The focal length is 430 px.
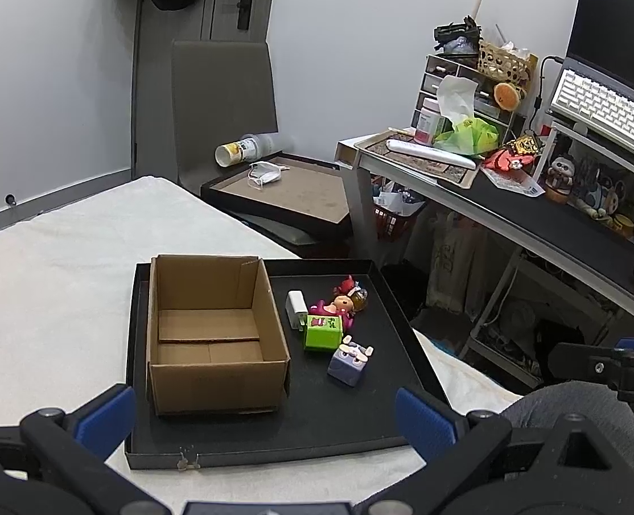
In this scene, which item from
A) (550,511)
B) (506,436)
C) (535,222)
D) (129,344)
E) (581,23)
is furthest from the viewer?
(581,23)

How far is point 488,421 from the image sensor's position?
90 mm

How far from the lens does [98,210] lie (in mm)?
788

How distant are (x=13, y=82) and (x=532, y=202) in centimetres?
167.8

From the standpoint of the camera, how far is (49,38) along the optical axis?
1.222 meters

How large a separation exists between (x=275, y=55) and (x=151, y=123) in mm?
732

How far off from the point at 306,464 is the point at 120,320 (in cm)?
32.8

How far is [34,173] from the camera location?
56.68 inches

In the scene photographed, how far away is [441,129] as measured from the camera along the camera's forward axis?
75.6 cm

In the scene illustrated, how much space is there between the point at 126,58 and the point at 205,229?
1.254 m

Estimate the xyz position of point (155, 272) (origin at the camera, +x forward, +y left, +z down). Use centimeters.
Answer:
(51.2, 20.5, 1.8)

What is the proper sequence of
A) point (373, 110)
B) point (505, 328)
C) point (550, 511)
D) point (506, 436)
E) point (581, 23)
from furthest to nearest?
point (373, 110) → point (505, 328) → point (581, 23) → point (506, 436) → point (550, 511)

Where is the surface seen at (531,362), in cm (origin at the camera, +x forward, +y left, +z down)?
(91.5, -52.7, 24.1)

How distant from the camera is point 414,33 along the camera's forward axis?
3.107 feet

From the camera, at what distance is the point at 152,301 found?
1.513ft

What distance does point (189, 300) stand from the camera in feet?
1.908

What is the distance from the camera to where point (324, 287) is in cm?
69.5

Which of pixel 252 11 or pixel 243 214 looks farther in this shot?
pixel 252 11

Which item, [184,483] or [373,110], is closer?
[184,483]

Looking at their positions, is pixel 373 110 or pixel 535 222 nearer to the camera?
pixel 535 222

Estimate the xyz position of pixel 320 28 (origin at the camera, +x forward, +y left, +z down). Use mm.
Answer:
(1089, -26, -656)

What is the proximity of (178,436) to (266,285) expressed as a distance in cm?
21.6

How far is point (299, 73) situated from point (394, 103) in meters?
0.321
